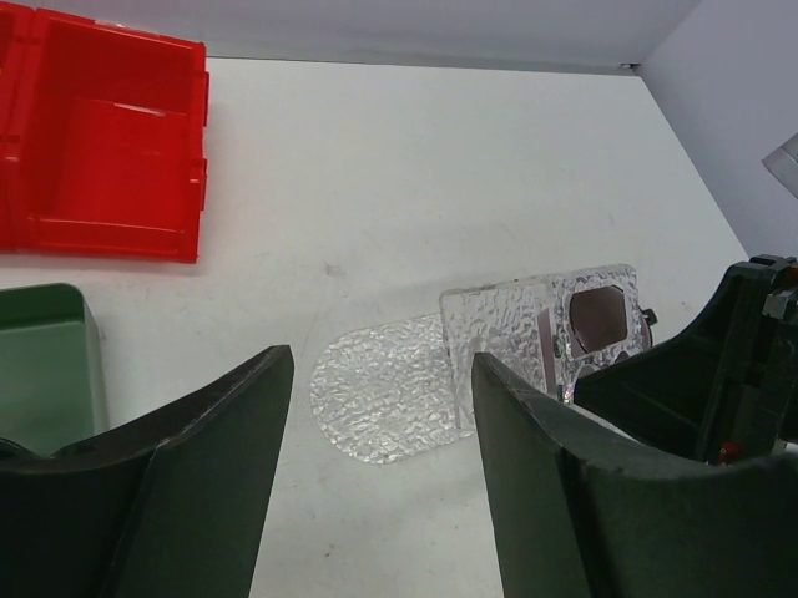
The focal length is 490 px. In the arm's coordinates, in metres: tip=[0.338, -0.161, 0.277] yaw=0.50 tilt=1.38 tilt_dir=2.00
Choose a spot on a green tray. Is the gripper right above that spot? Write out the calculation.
Green tray: at (51, 364)
Going straight down, the gripper lands at: (267, 474)
Offset right in the image ≈ -0.161 m
Offset up in the image ≈ 0.063 m
Image right, in the arm's axes = (cos(yaw), sin(yaw)) = (cos(0.50), sin(0.50)) = (0.878, 0.479)
Image up, in the arm's axes = (-sin(yaw), cos(yaw)) = (-0.479, 0.878)
Move = offset right · image right + offset up · image up = -0.161 · (0.878, 0.479) + 0.063 · (-0.479, 0.878) = (-0.172, -0.022) m
New position = tip + move = (0.338, -0.161) + (-0.172, -0.022) = (0.166, -0.183) m
Length of the move = √((-0.172)² + (-0.022)²) = 0.173 m
Lined up (within 0.02 m)? 0.173 ≥ 0.02, so no
